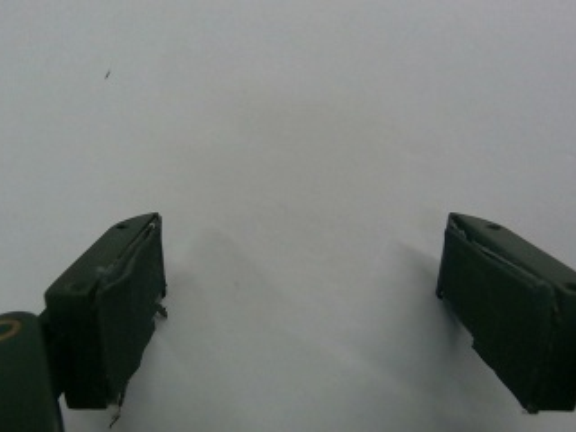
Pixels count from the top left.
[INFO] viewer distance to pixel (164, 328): 0.099 m
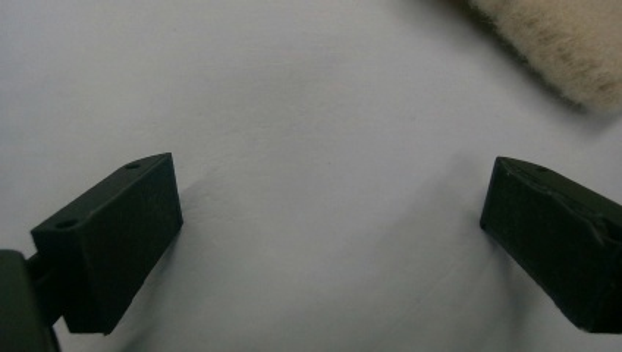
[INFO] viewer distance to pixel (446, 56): 0.128 m
